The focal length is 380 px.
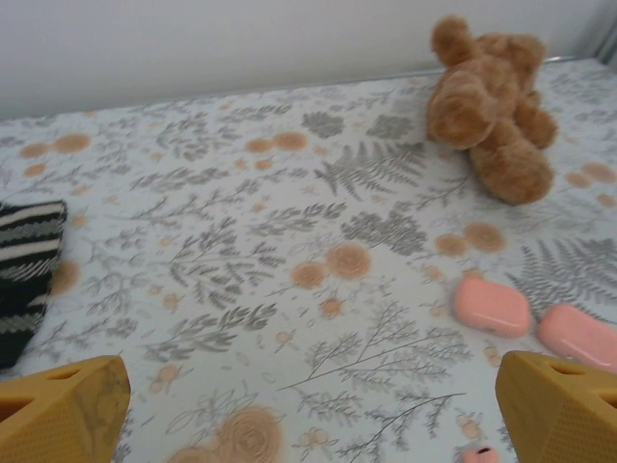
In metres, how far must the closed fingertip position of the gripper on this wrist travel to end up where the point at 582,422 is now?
0.055

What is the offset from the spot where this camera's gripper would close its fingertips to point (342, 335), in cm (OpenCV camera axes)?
(2.9, 4.9, 21.4)

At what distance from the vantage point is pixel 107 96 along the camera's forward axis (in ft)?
1.827

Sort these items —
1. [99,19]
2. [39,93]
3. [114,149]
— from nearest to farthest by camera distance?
[114,149]
[99,19]
[39,93]

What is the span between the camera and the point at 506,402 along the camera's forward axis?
3.59 inches

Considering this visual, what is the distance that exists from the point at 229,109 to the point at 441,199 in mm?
303

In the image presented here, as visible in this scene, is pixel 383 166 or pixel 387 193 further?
pixel 383 166

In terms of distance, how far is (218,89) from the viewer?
0.599 meters

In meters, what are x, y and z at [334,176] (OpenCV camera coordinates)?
(0.034, -0.064, 0.439)

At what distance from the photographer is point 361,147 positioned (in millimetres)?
477

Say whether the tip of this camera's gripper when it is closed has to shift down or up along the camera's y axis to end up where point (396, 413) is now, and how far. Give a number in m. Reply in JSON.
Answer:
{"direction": "down", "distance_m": 0.095}

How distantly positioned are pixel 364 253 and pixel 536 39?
39.2cm

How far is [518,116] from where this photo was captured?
48.3 cm

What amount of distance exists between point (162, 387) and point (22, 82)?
0.486m

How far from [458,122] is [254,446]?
328 mm

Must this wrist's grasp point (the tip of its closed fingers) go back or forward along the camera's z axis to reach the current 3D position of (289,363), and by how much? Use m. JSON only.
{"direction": "forward", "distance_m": 0.196}

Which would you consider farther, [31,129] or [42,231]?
[31,129]

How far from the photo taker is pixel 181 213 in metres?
0.388

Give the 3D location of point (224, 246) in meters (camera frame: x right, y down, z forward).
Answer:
(-0.076, 0.014, 0.362)

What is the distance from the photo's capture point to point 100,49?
51.2cm

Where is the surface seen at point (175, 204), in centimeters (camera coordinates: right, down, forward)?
(-13.4, -2.8, 39.5)

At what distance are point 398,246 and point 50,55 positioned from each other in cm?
51.3

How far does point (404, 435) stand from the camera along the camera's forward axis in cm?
25.9

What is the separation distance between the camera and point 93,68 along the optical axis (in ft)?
1.726

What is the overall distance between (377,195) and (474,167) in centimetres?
14.0

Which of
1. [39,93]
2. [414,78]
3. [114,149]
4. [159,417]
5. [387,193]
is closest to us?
[159,417]
